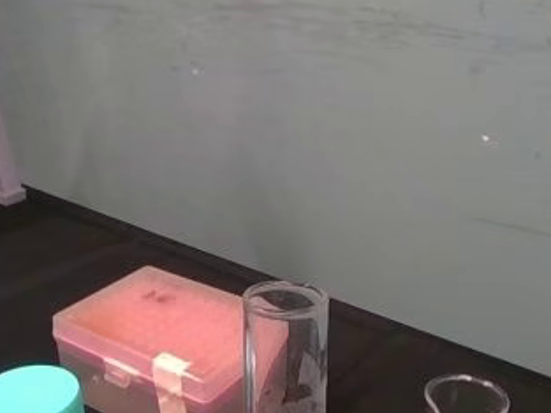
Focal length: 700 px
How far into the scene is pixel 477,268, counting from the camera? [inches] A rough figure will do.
30in

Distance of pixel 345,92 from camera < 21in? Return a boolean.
False

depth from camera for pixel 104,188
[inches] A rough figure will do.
45in

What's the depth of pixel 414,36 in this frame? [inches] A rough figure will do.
28in

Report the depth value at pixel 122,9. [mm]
982mm

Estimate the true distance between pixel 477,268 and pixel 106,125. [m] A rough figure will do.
0.62m

